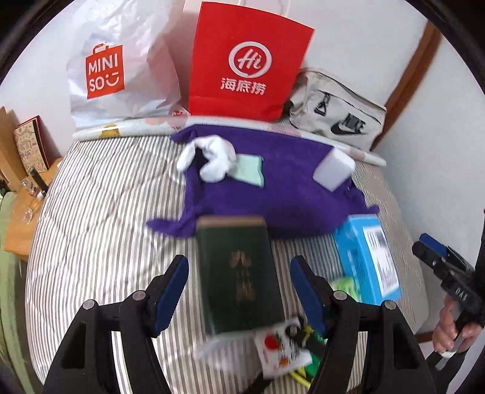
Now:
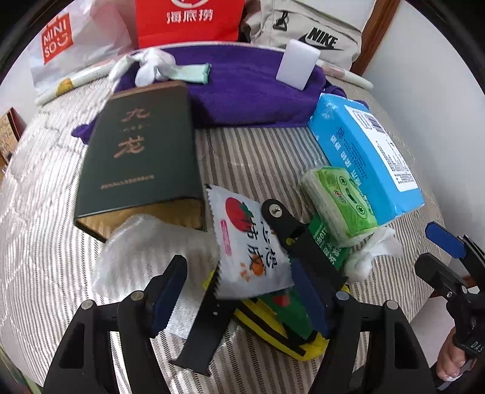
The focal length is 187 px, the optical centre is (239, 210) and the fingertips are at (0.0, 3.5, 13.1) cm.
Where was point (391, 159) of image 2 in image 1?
[383, 271]
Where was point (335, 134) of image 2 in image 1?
[351, 251]
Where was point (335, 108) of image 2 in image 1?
[356, 233]
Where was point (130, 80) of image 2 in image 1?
[196, 170]
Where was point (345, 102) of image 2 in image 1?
[364, 222]
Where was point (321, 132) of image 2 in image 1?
[342, 245]
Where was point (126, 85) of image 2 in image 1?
[193, 175]
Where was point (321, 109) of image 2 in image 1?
[346, 230]
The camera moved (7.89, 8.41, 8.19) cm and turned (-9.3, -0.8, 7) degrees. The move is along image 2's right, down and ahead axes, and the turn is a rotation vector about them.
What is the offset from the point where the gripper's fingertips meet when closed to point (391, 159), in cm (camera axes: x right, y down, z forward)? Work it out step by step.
In image 1: (383, 271)
Lens distortion: too large to triangulate
Estimated depth ≈ 14.0 cm
Right of the camera ≈ 15.7 cm
Down from the camera ≈ -5.3 cm
From the fingertips = (right, down, depth) - fingertips = (15.7, -5.3, 14.0) - (0.0, 3.5, 13.1) = (15.7, -8.8, 0.9) cm
Would closing now pinch that exact spot? no
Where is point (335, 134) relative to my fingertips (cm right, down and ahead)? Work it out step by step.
In image 1: (351, 251)
Lens distortion: too large to triangulate
Estimated depth ≈ 17.1 cm
Right of the camera ≈ 10.4 cm
Down from the camera ≈ -8.2 cm
From the fingertips = (right, down, depth) - fingertips = (10.4, -8.2, 17.1) - (0.0, 3.5, 13.1) = (10.4, -11.7, 4.0) cm
Would closing now pinch that exact spot? no
